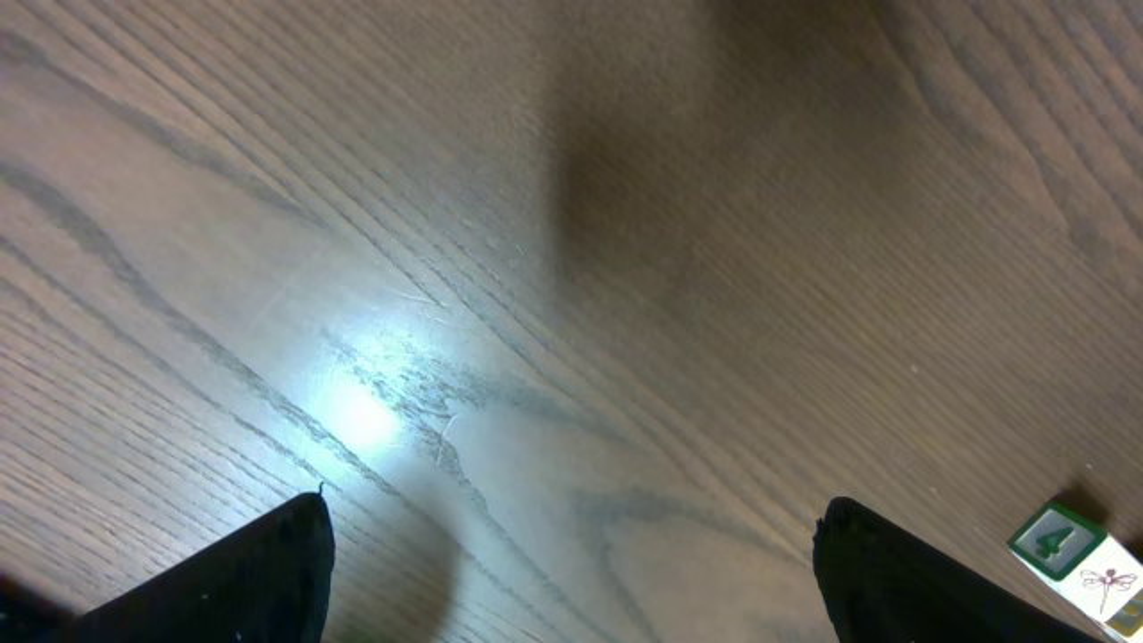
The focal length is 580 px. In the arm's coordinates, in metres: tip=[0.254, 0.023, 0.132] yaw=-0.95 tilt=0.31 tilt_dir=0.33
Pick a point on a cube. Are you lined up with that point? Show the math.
Cube: at (1065, 547)
Spot straight below the gripper: (541, 349)
Gap right in the picture ≈ 0.224 m
Gap up in the picture ≈ -0.084 m
Picture right, in the arm's axes = (cos(yaw), sin(yaw)) = (cos(-0.95), sin(-0.95)) = (0.582, -0.813)
Picture up, in the arm's axes = (-sin(yaw), cos(yaw)) = (0.813, 0.582)
Move = gap right × picture right + gap up × picture up = 0.224 × (0.582, -0.813) + (-0.084) × (0.813, 0.582) = (0.062, -0.231) m
Goal = tip + move = (0.254, 0.023) + (0.062, -0.231) = (0.316, -0.208) m
Distance to move = √(0.062² + (-0.231)²) = 0.239 m
Lined up (within 0.02 m)? 0.239 ≥ 0.02, so no
